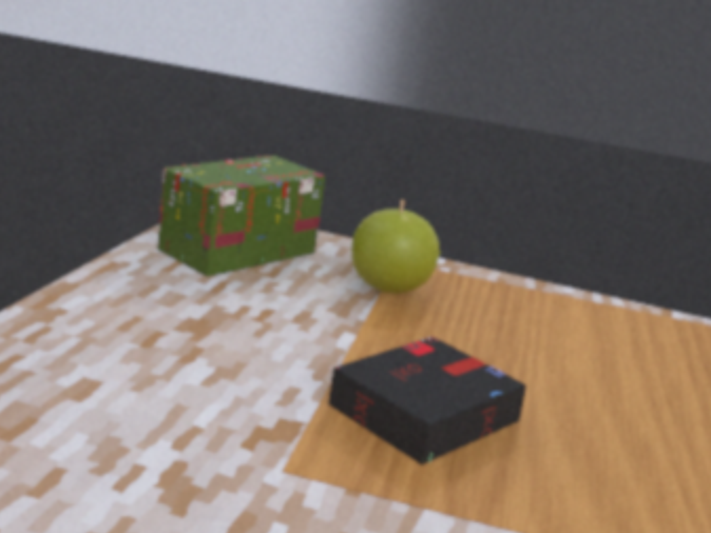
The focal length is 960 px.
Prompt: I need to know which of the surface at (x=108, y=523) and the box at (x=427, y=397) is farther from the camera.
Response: The box at (x=427, y=397)

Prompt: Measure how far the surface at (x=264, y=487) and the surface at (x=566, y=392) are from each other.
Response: 245 millimetres

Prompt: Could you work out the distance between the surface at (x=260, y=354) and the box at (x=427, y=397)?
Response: 135 millimetres

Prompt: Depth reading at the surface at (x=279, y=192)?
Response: 795 millimetres

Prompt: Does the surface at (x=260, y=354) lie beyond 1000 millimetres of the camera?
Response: No

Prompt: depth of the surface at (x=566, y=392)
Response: 665 millimetres

